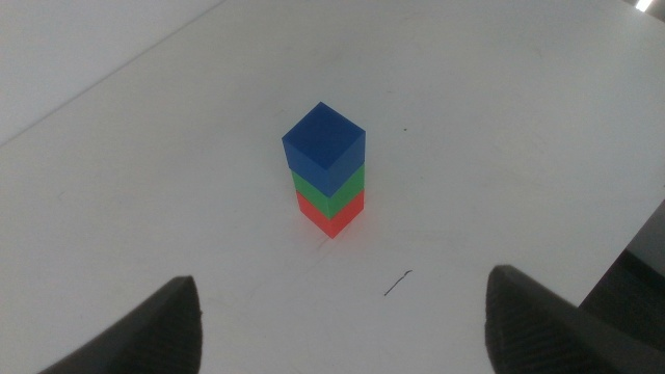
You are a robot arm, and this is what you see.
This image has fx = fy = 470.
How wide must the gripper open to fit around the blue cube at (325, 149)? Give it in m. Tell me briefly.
I'd estimate 0.066 meters.
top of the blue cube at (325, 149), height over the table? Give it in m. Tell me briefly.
Its top is 0.154 meters up.
